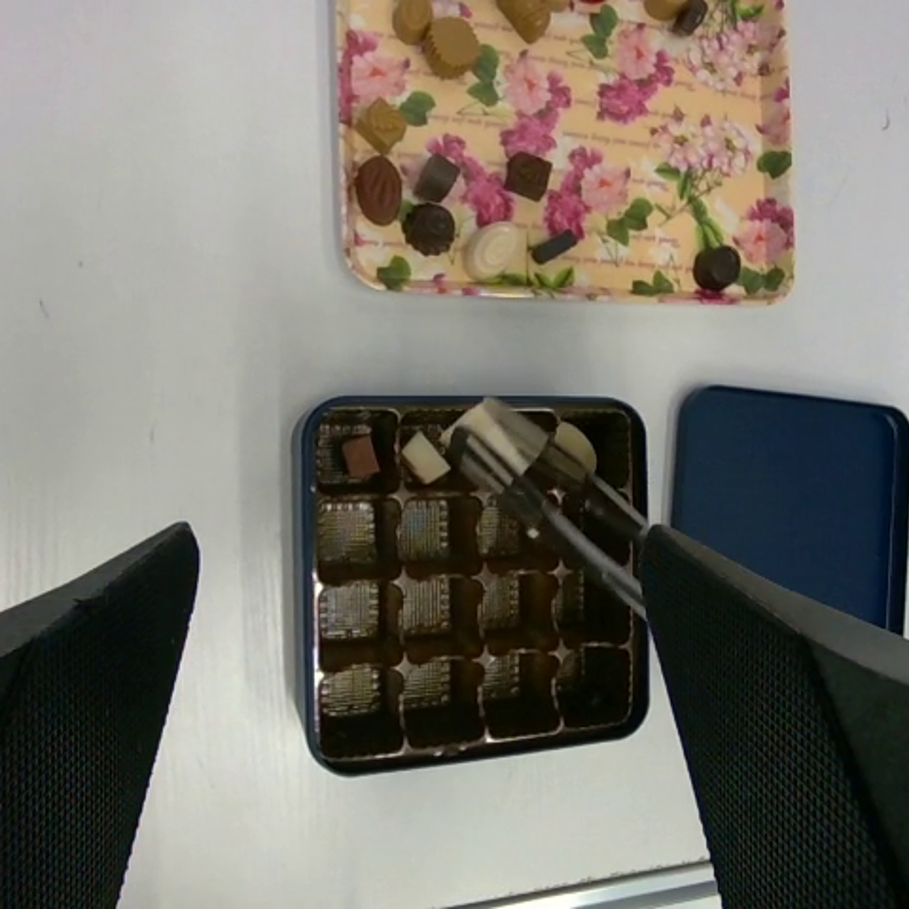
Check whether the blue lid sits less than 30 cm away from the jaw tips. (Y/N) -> N
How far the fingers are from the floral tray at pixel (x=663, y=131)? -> 41.1 cm
